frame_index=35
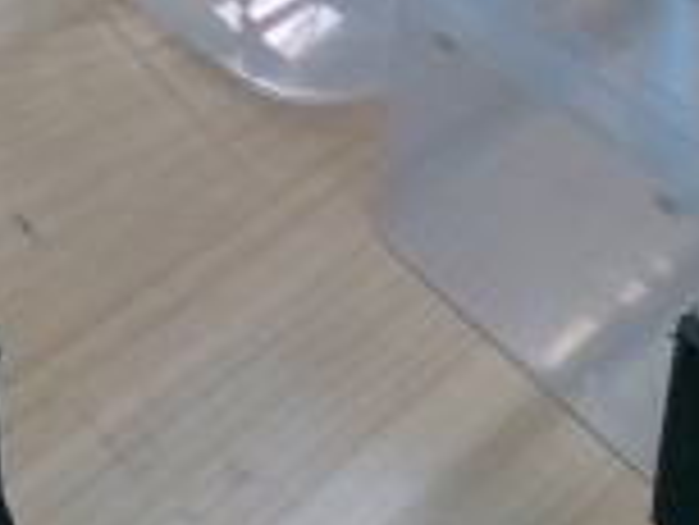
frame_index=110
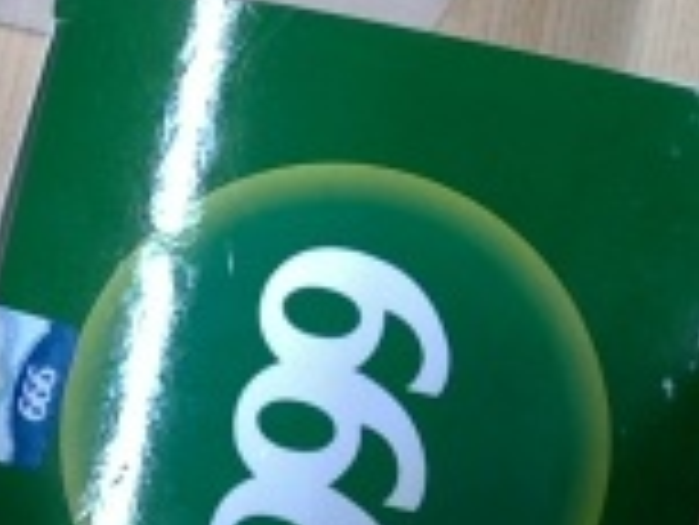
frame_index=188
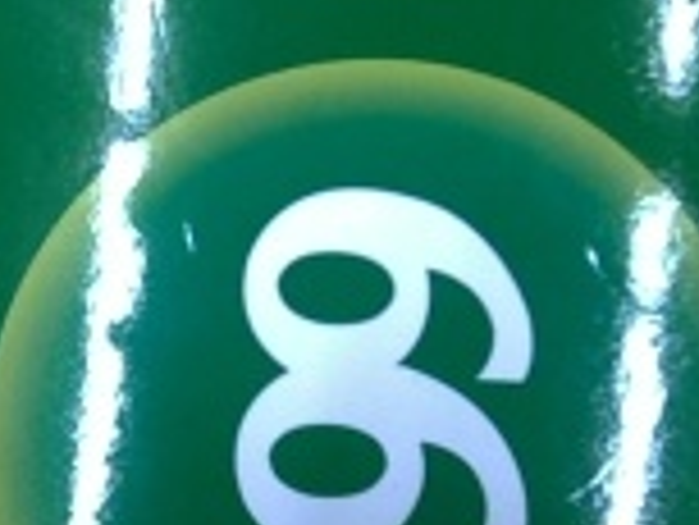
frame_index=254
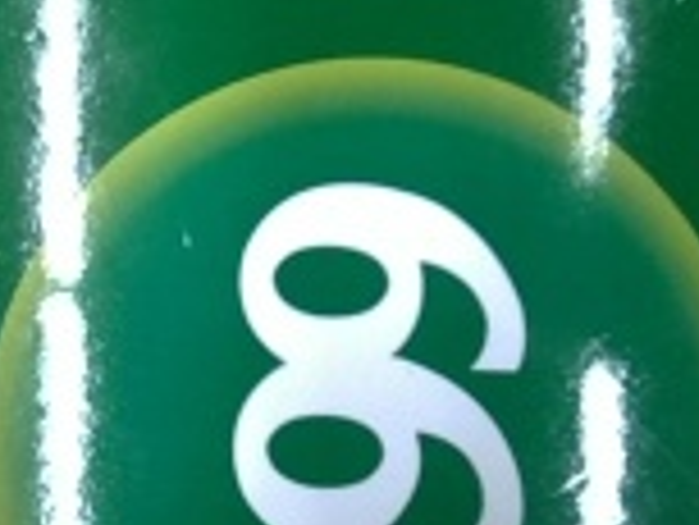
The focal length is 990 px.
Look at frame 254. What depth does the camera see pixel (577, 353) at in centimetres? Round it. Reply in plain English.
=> 7 centimeters or so.
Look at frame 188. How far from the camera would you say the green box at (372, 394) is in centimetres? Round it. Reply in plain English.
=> Around 7 centimeters.
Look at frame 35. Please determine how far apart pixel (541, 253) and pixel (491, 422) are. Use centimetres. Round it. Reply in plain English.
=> It's about 5 centimeters.
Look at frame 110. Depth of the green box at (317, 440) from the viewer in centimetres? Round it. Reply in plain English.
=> 10 centimeters or so.
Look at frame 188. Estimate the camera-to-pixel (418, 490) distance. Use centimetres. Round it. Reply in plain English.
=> That's 7 centimeters.
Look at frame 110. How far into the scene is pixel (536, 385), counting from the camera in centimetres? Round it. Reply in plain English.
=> It's about 10 centimeters away.
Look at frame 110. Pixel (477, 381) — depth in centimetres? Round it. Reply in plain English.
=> The depth is 10 centimeters.
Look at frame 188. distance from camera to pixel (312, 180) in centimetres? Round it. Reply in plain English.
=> 7 centimeters from the camera.
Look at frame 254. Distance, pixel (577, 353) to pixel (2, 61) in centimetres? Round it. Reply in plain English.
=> 5 centimeters or so.
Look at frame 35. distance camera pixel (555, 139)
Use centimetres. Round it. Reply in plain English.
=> About 22 centimeters from the camera.
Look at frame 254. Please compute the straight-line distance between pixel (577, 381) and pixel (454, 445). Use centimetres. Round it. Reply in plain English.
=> Best guess: 1 centimeter.
